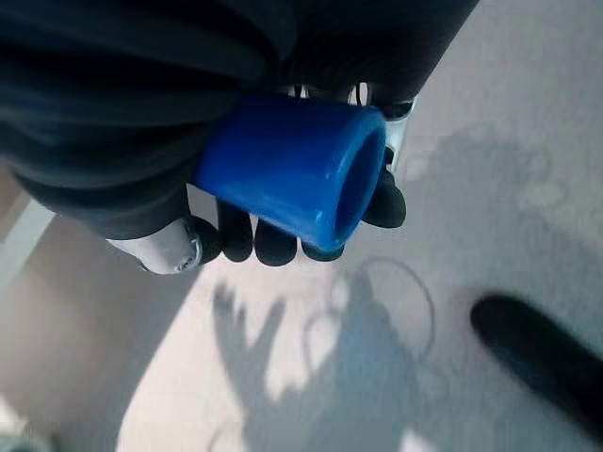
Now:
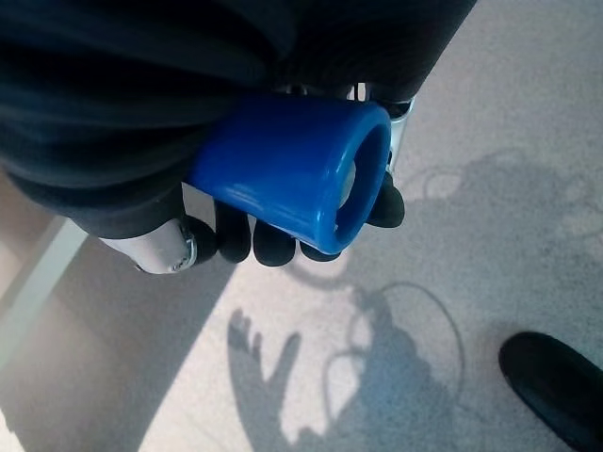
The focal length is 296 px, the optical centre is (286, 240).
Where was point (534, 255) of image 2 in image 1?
[506, 227]
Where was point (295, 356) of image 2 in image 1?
[279, 322]
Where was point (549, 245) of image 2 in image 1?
[520, 217]
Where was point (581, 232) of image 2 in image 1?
[551, 205]
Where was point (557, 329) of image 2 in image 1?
[522, 295]
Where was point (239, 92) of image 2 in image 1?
on the gripper
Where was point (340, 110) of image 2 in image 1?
on the gripper
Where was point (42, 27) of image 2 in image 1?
on the gripper
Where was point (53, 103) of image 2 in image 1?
on the gripper
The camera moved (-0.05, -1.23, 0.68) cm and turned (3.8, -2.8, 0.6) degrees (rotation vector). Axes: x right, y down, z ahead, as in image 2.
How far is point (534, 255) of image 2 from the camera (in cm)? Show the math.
Match in image 1: (506, 227)
Lens distortion: small
Corrected for the turn = (506, 227) rotated by (-3.8, 2.8, -0.6) degrees = (529, 244)
Parallax in y = 244 - 255 = -11 px
Pixels from centre = 244 - 240 = 4 px
Depth = (focal length * move down - pixels from centre * move ahead) / parallax = (296 * (-1.23) - 4 * 0.68) / (-11) = (-364.08 - 2.72) / (-11) = -366.8 / (-11) = 33.3 cm
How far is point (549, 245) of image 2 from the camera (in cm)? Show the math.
Match in image 1: (520, 217)
Lens distortion: small
Corrected for the turn = (520, 217) rotated by (-3.8, 2.8, -0.6) degrees = (543, 234)
Parallax in y = 234 - 245 = -11 px
Pixels from centre = 234 - 240 = -6 px
Depth = (focal length * move down - pixels from centre * move ahead) / parallax = (296 * (-1.23) - (-6) * 0.68) / (-11) = (-364.08 - (-4.08)) / (-11) = -360 / (-11) = 32.7 cm
